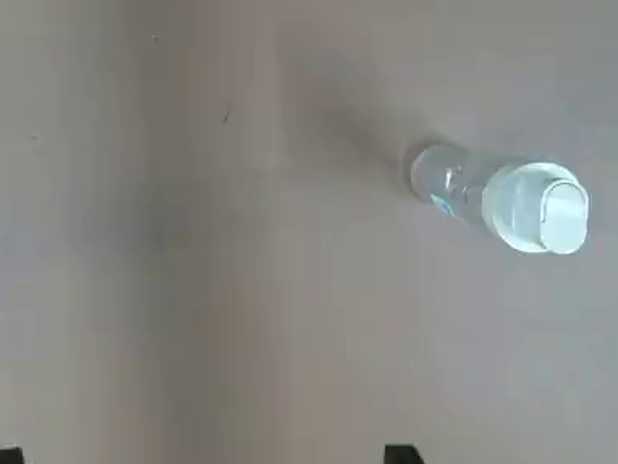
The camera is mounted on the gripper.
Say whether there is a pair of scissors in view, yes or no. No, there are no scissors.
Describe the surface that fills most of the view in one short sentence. It is a plain, smooth, greyish-beige surface.
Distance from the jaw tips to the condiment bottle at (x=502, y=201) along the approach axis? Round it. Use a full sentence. The approach depth from the fingertips to the condiment bottle at (x=502, y=201) is about 26 centimetres.
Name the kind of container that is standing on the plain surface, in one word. Bottle
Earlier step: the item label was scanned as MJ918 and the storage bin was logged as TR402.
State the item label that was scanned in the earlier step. The scanned item label was MJ918.
